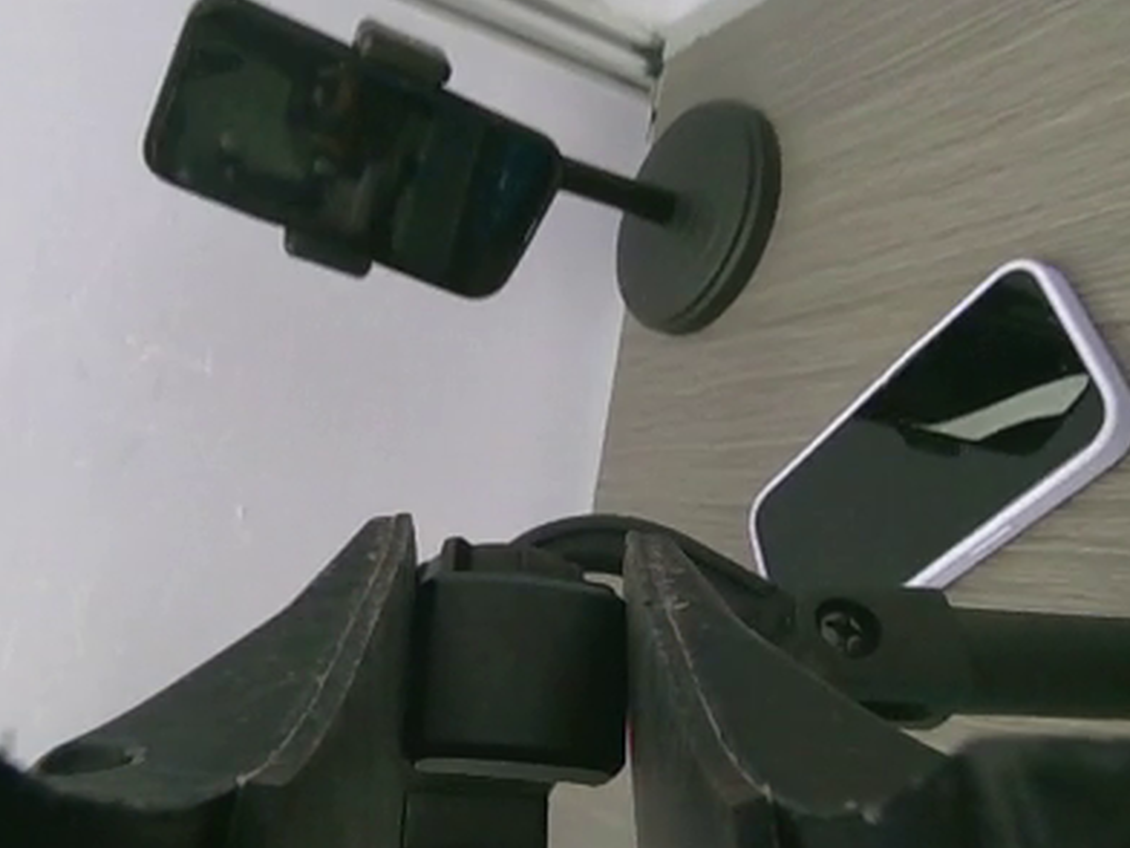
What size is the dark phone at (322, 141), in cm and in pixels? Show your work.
Actual size: about 15.1 cm
Edge pixels: (167, 72), (532, 236)
Apparent size = sqrt((532 - 167)^2 + (236 - 72)^2) = 400 px
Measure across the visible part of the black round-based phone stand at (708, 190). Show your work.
Actual size: about 10.7 cm
Edge pixels: (664, 330), (736, 104)
Apparent size = sqrt((736 - 664)^2 + (330 - 104)^2) = 237 px
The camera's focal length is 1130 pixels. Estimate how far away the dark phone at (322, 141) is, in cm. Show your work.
Depth = focal length * actual size / apparent size = 1130 * 15.1 / 400 = 42.7 cm
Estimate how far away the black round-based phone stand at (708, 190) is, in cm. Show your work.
Depth = focal length * actual size / apparent size = 1130 * 10.7 / 237 = 51.0 cm
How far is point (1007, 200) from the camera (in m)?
0.377
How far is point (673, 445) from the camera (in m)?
0.524
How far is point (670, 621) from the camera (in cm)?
11.0
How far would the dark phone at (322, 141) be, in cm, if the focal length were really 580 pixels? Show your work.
Depth = focal length * actual size / apparent size = 580 * 15.1 / 400 = 21.9 cm
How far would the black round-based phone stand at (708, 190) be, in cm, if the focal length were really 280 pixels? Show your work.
Depth = focal length * actual size / apparent size = 280 * 10.7 / 237 = 12.6 cm
